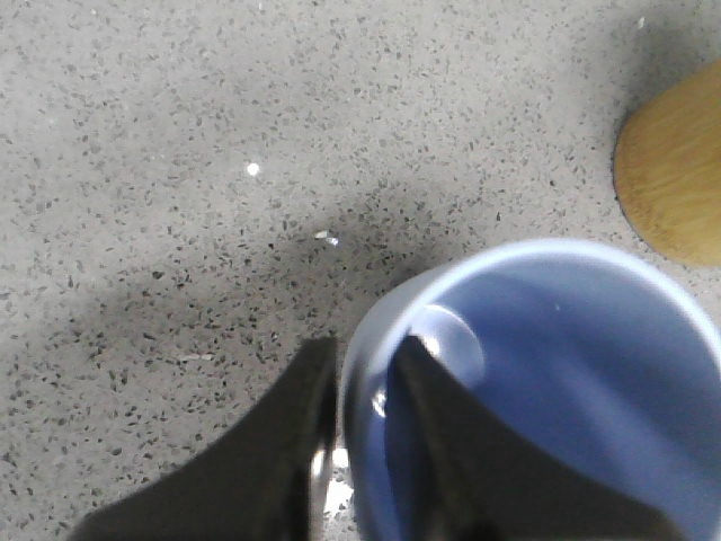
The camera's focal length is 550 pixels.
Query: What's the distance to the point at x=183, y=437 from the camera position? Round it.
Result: 0.19 metres
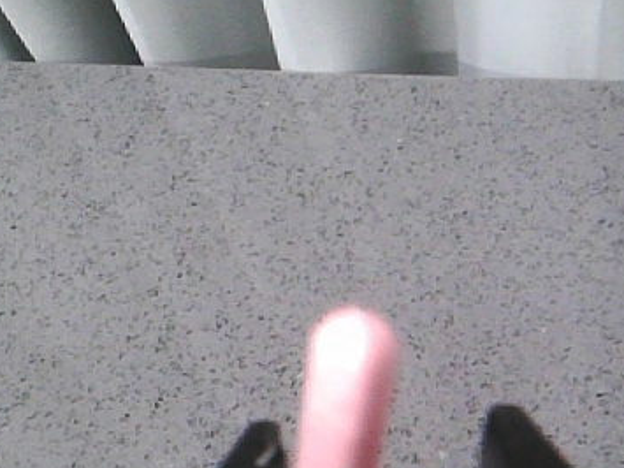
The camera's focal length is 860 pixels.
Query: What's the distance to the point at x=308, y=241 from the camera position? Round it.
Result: 0.37 metres
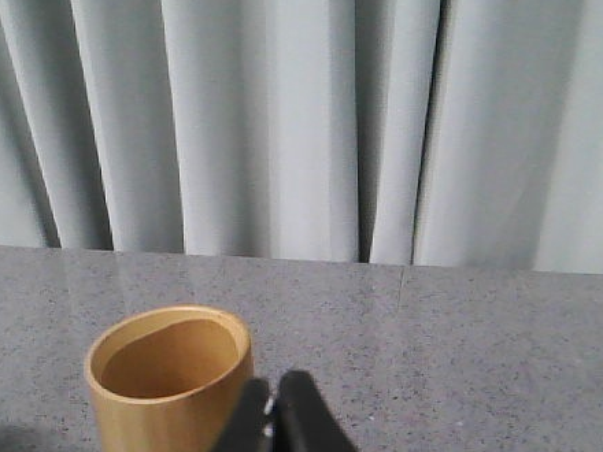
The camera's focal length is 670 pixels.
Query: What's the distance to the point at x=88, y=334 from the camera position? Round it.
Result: 0.58 metres
